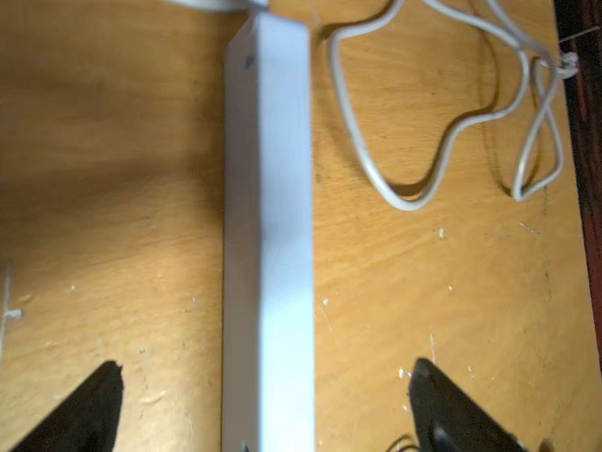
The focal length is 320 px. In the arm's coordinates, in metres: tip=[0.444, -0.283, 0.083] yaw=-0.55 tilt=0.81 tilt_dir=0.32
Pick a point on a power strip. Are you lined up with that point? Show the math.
Power strip: at (268, 198)
Where the gripper would land if it went straight down: (176, 320)
Error right in the image ≈ 0.020 m
Error up in the image ≈ 0.051 m
Image right, in the arm's axes = (cos(yaw), sin(yaw)) = (cos(-0.55), sin(-0.55)) = (0.853, -0.523)
Image up, in the arm's axes = (-sin(yaw), cos(yaw)) = (0.523, 0.853)
Move = error right × image right + error up × image up = 0.020 × (0.853, -0.523) + 0.051 × (0.523, 0.853) = (0.044, 0.033) m
New position = tip + move = (0.444, -0.283) + (0.044, 0.033) = (0.488, -0.250) m
Length of the move = √(0.044² + 0.033²) = 0.055 m
Lined up (within 0.02 m)? 0.055 ≥ 0.02, so no
